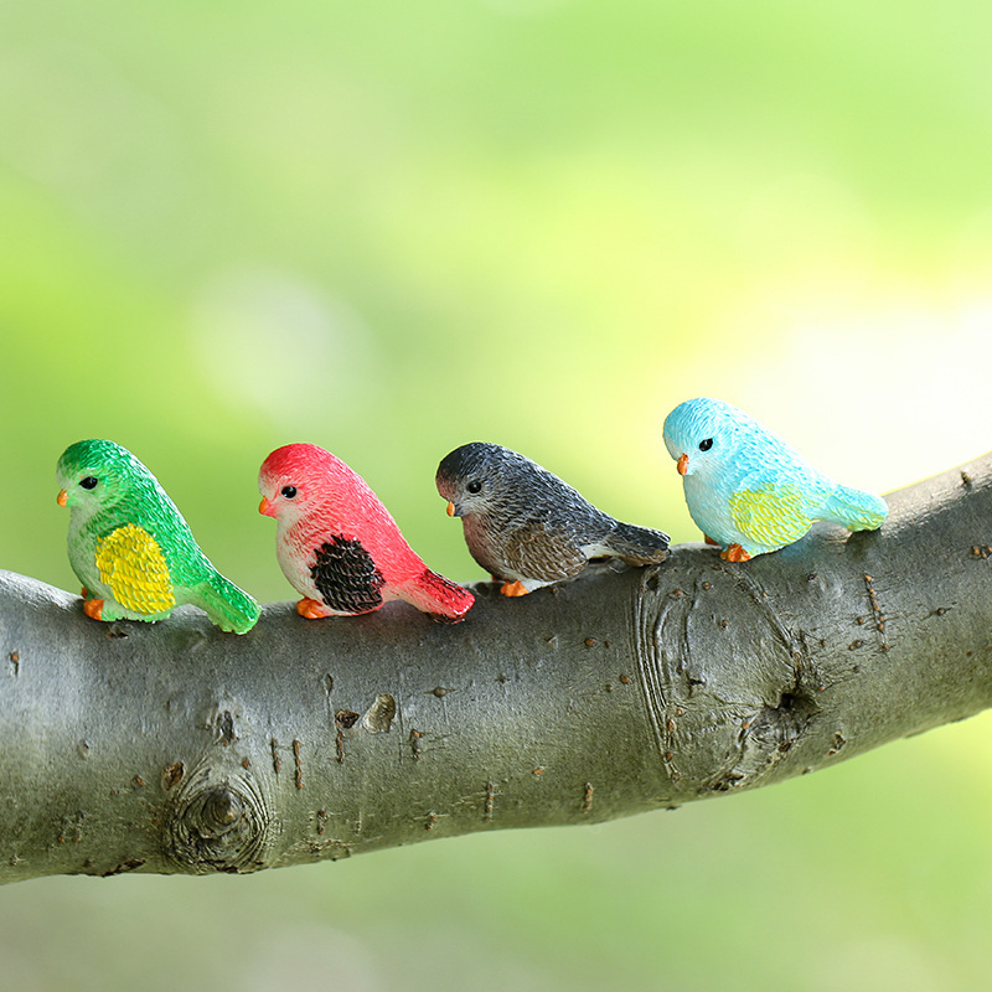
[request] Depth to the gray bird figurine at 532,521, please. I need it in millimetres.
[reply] 227 mm.
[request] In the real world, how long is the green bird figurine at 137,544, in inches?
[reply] 1.2 in.
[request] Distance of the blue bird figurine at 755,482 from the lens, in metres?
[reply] 0.230 m.
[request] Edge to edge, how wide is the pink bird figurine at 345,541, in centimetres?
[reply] 1.7 cm.
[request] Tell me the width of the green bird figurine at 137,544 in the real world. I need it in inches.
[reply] 0.6 in.
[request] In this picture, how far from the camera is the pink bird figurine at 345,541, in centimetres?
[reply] 22.6 cm.
